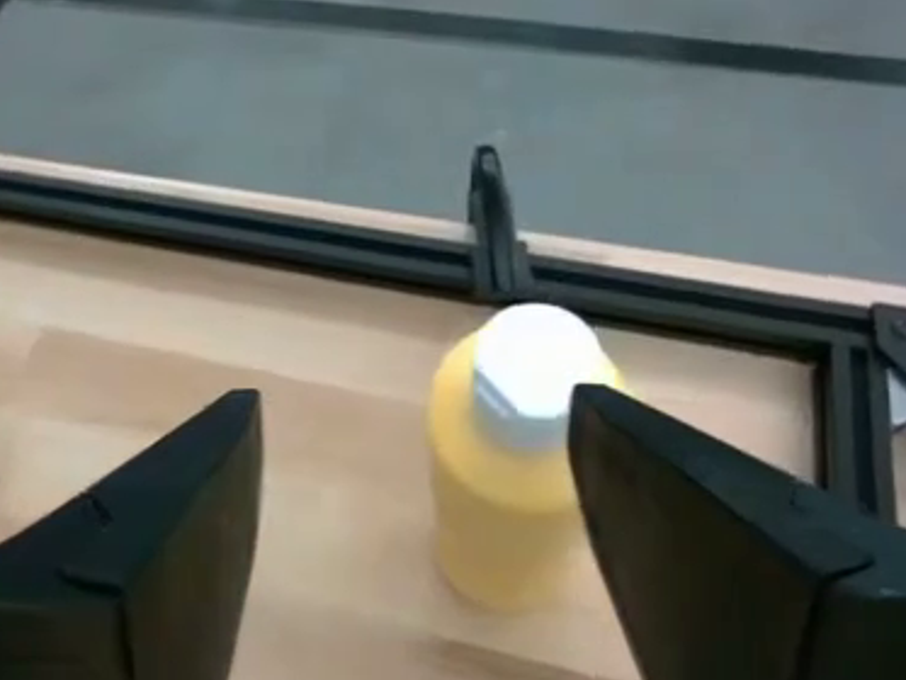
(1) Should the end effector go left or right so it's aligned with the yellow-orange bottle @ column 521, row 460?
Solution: right
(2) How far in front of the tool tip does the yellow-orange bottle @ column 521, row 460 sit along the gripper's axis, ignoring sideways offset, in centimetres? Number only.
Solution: 6.1
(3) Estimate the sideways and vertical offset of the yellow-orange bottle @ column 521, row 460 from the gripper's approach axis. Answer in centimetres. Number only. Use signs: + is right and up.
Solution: [2.6, -4.2]
